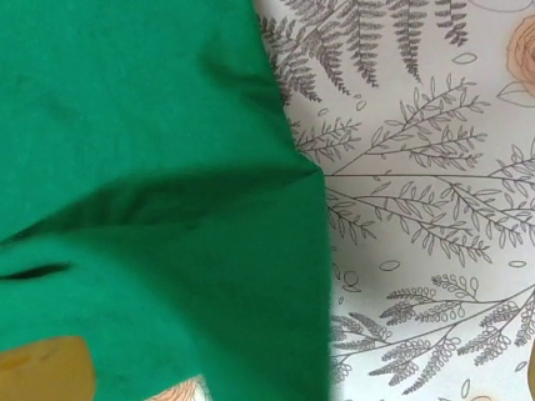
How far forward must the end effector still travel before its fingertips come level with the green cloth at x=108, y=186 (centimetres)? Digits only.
14.4
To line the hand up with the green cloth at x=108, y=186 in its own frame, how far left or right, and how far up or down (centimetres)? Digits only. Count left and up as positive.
(9.6, -3.6)
